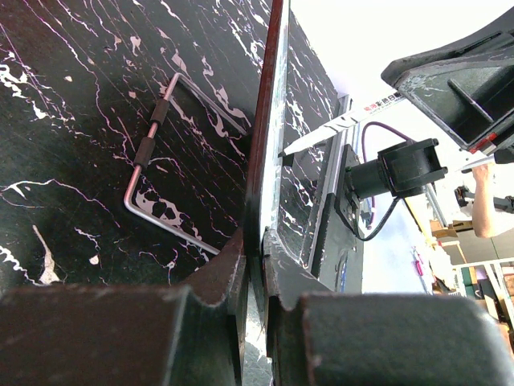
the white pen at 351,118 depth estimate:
22 cm
